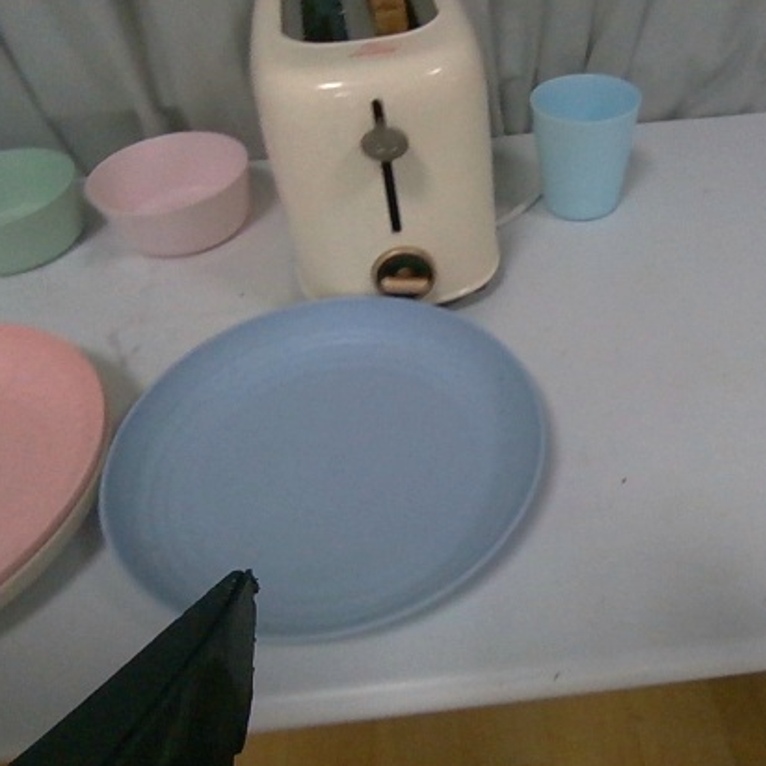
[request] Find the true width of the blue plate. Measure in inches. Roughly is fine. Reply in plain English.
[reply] Measured across, the blue plate comes to 9 inches.
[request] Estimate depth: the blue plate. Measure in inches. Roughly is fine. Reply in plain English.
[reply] Along the camera's viewing axis, the blue plate is 16 inches out.
